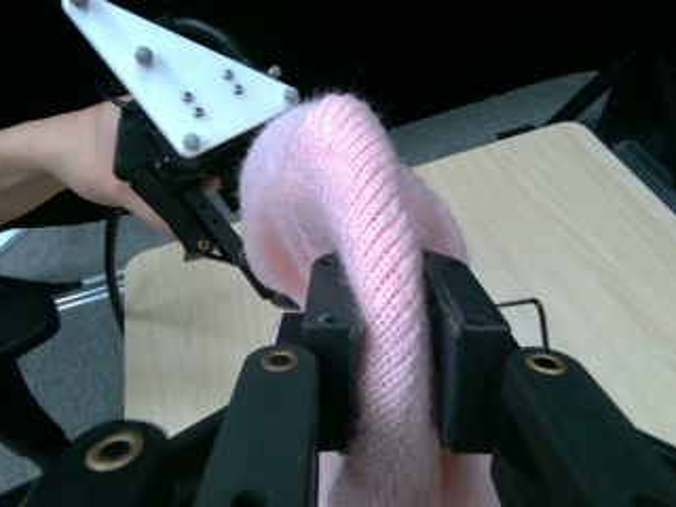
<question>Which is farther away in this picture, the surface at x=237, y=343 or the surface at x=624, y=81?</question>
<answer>the surface at x=624, y=81</answer>
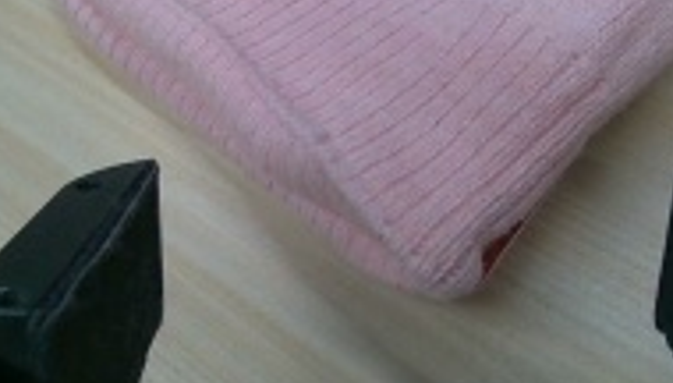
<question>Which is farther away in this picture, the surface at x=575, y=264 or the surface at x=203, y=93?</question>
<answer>the surface at x=203, y=93</answer>
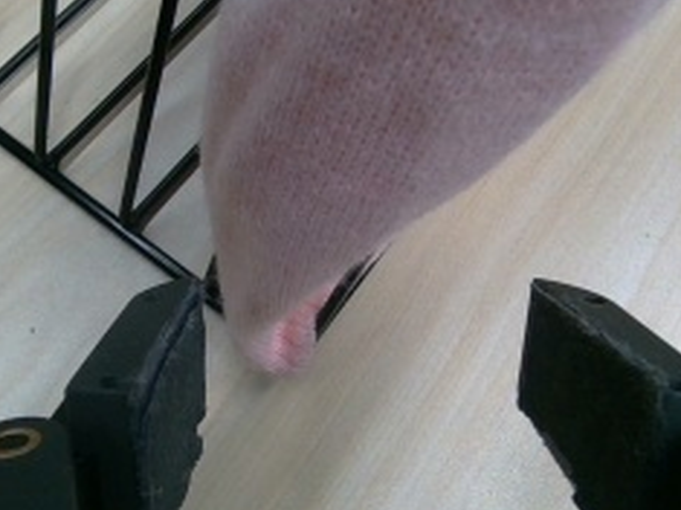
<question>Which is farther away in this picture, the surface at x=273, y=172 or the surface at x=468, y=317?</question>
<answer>the surface at x=468, y=317</answer>
